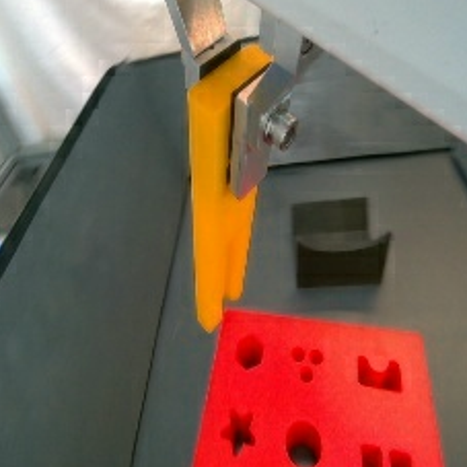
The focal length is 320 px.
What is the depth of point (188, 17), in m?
0.109
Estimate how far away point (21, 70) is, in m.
0.841
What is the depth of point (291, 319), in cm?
40.0
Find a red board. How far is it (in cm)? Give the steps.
Position in the image: (293, 402)
Endpoints: (208, 399), (430, 399)
Size in the image = 430 - 208 = 222 px
Real size ≈ 22.8 cm
Depth = focal length × real size / size in the image = 320 × 22.8 / 222 = 32.9 cm
